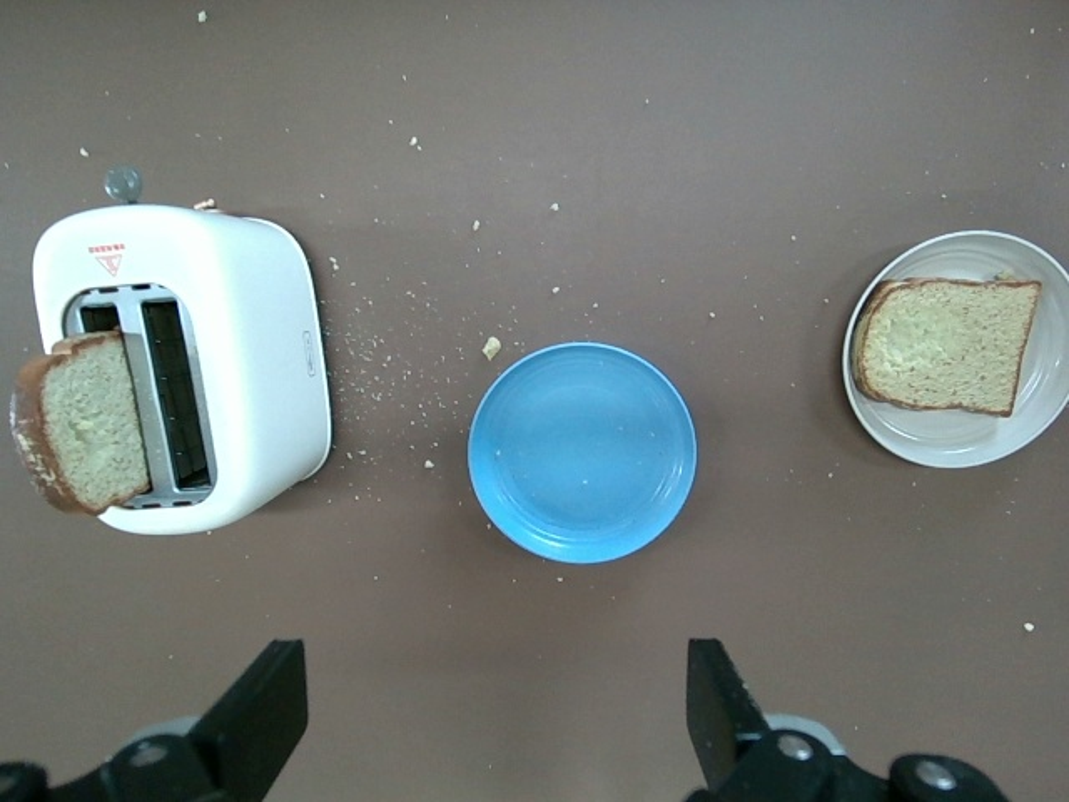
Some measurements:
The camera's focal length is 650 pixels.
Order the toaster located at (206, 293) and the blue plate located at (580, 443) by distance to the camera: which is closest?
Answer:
The nearer one is the toaster.
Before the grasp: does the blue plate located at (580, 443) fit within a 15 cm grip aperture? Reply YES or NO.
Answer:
NO.
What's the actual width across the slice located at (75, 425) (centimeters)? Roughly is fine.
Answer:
roughly 7 cm
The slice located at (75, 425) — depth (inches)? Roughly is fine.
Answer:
15 in, roughly.
